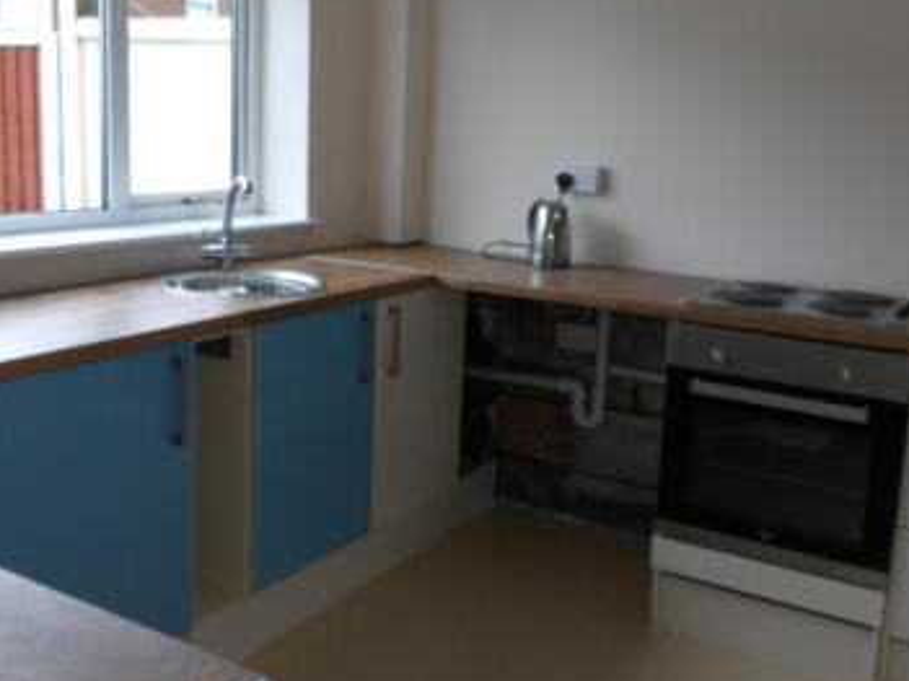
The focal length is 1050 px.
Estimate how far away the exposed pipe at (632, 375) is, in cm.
342.5
